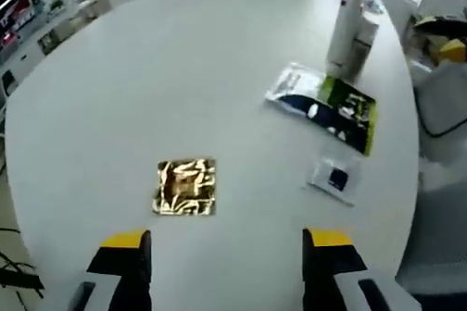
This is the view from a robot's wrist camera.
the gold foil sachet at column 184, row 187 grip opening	6.2 cm
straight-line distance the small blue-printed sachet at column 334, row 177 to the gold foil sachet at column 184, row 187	16.3 cm
